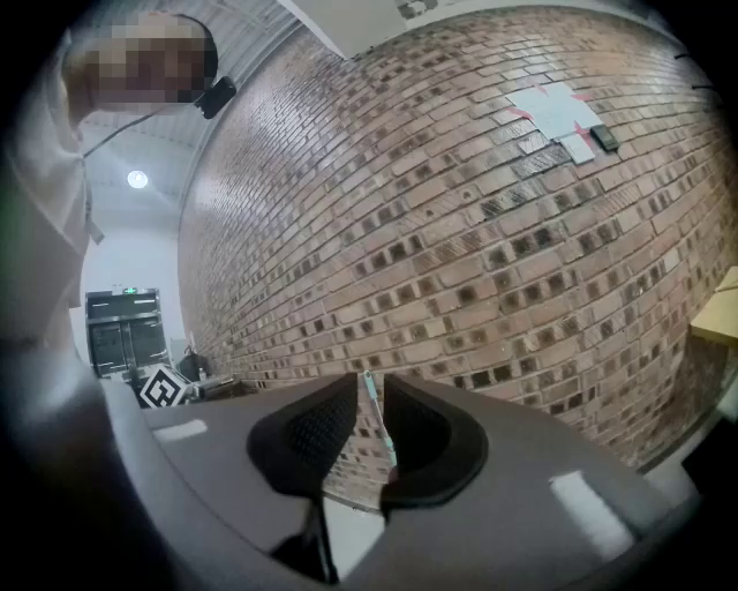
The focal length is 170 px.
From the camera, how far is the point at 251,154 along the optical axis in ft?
3.145

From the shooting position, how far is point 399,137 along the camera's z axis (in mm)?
468

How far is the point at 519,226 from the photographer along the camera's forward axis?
0.343 m

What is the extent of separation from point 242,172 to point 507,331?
180.2cm

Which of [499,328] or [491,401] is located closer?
[491,401]

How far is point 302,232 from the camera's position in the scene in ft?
2.257

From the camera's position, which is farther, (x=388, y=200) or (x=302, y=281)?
(x=302, y=281)

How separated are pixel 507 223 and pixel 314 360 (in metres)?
0.829

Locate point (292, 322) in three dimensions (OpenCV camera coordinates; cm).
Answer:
(-35.5, 15.1, 75.2)

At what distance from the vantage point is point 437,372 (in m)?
0.461

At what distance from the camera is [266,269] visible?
83.3 cm

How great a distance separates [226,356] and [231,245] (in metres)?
1.028

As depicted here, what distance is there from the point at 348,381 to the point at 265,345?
1.024 meters

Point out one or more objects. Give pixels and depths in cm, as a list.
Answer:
- mop handle [376, 406]: 56.3 cm

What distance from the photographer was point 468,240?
408 mm

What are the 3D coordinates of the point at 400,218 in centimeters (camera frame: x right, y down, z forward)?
(9.2, -21.1, 49.1)

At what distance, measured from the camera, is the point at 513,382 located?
36.0 centimetres
